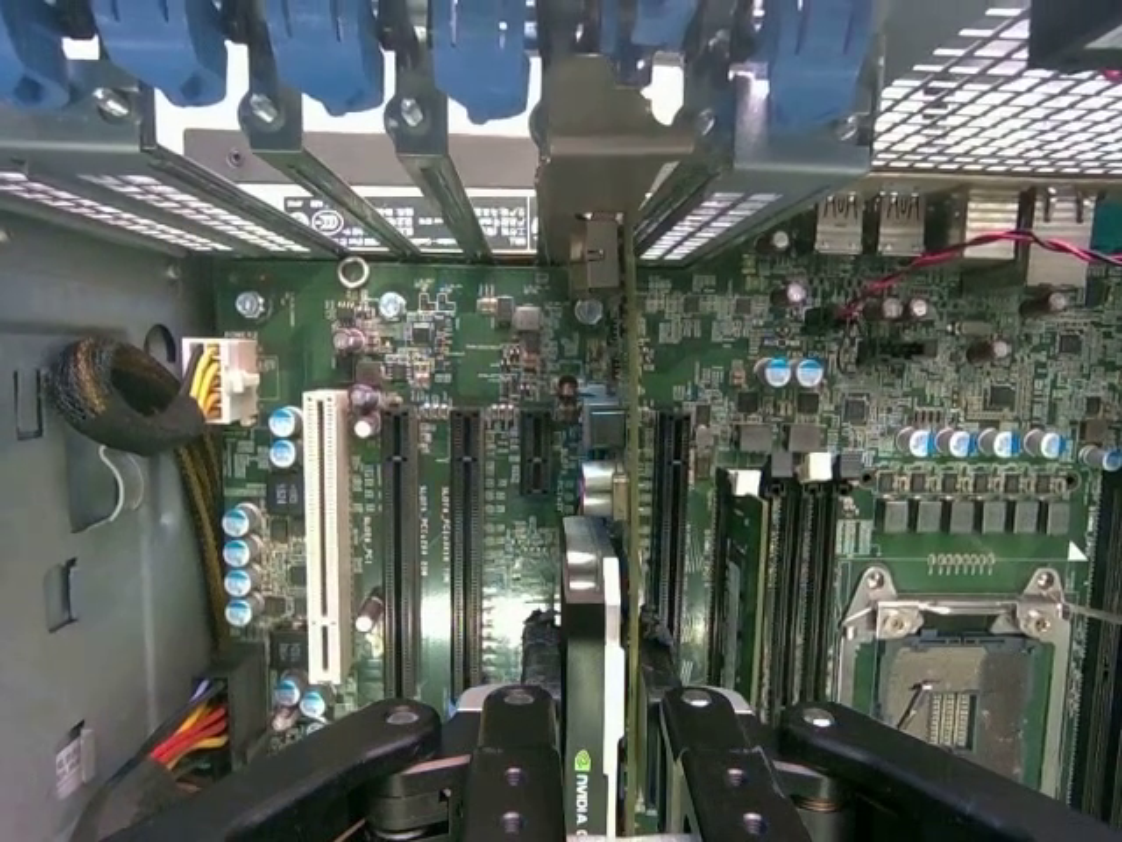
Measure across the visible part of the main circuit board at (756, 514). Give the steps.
Physical size ≈ 27.2 cm
Endpoints: (225, 485), (1094, 534)
Size in pixels = √((1094 − 225)² + (534 − 485)²) = 870 px
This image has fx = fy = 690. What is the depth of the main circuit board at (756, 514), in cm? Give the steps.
Depth = focal length × physical size / size in pixels = 690 × 27.2 / 870 = 21.6 cm
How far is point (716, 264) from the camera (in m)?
0.206
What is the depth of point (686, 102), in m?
0.096
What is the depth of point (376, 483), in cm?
20.9
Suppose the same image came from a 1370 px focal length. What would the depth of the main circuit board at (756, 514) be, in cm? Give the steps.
Depth = focal length × physical size / size in pixels = 1370 × 27.2 / 870 = 42.8 cm
